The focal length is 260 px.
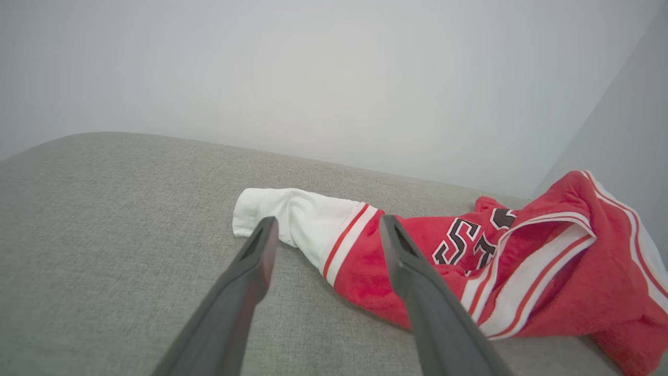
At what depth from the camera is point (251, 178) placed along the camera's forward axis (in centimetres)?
31.0

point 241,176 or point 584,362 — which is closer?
point 584,362

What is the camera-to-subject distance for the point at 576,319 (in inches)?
6.84

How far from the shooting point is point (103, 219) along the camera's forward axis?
218 millimetres

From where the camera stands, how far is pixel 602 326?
17.6 centimetres

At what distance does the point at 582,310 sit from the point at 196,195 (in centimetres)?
34.3

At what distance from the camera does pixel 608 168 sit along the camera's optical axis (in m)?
0.661

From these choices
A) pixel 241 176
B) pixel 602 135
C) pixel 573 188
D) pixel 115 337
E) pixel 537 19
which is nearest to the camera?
pixel 115 337

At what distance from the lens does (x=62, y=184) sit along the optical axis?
25.0 centimetres

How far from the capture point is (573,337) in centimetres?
20.4

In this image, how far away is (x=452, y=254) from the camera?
22.1 cm

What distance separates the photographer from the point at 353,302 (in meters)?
0.174

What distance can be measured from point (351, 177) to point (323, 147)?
0.193 m

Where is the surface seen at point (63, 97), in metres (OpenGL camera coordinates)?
(-0.500, 0.156, -0.452)

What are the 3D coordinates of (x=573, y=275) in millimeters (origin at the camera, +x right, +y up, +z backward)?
(178, -70, -180)

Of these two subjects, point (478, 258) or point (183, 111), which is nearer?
point (478, 258)

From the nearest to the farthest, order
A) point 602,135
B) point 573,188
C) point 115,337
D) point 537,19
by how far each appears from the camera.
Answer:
point 115,337, point 573,188, point 537,19, point 602,135

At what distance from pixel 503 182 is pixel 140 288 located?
726 mm

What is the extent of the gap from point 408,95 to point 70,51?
1.976 ft

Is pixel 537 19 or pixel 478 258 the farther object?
pixel 537 19

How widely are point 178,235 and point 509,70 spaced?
0.608 metres

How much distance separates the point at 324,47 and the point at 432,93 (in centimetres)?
22.3

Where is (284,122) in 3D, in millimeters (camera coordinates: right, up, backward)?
(-93, 113, -499)
